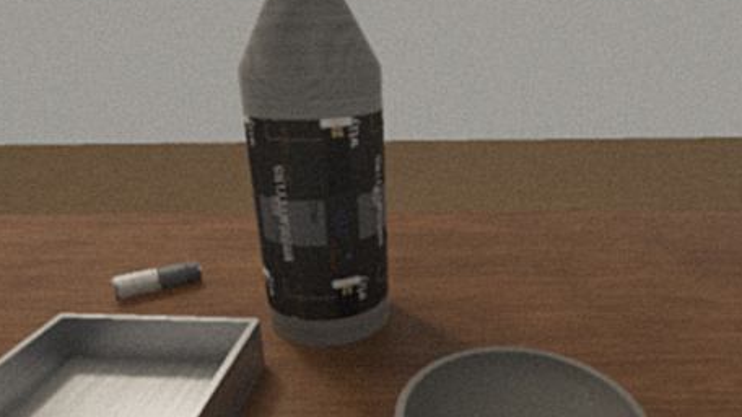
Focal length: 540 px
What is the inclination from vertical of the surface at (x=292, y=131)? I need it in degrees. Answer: 0°
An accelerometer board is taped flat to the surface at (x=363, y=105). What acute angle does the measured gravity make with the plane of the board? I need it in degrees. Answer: 0°
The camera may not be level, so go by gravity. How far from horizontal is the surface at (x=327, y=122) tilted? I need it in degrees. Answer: 89°
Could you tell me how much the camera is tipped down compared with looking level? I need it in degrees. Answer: 18°
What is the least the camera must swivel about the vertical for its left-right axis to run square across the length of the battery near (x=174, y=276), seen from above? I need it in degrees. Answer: 63°
